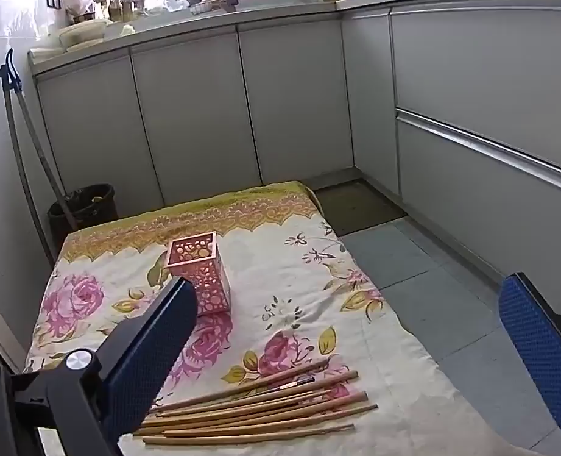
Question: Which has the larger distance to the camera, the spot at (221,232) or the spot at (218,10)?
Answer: the spot at (218,10)

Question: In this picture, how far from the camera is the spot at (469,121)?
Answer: ~0.764 m

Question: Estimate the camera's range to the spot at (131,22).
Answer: ~1.570 m

